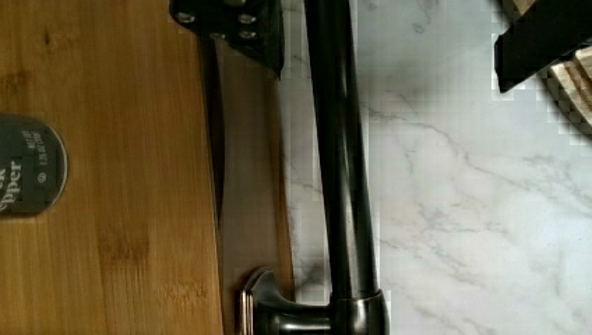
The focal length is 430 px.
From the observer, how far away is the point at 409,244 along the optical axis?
27.1cm

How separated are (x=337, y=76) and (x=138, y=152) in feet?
0.299

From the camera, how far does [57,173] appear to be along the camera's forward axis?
16.8cm

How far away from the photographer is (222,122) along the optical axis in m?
0.184

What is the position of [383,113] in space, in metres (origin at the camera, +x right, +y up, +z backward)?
(0.051, 0.031, -0.274)

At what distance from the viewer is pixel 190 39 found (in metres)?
0.163

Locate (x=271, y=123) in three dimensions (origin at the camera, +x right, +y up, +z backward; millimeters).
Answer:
(-19, 25, -270)

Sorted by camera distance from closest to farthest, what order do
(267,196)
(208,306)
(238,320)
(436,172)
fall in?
(208,306), (238,320), (267,196), (436,172)

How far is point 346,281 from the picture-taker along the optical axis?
0.639 feet

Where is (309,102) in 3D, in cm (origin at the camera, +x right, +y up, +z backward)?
(0.5, 4.0, -28.5)

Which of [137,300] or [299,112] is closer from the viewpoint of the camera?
[137,300]

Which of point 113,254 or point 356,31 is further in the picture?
point 356,31

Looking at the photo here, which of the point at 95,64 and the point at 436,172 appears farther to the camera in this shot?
the point at 436,172

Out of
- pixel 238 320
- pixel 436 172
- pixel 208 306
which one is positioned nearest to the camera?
pixel 208 306

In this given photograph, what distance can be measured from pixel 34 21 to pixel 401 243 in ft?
0.738

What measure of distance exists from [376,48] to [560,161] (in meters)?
0.129

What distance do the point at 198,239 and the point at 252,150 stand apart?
0.240 ft

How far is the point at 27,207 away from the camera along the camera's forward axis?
0.161 m

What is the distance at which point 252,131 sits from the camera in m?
0.230

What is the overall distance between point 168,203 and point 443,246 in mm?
176

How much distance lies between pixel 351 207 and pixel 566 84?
0.146 metres

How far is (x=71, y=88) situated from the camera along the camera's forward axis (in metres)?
0.173

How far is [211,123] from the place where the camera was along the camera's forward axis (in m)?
0.167
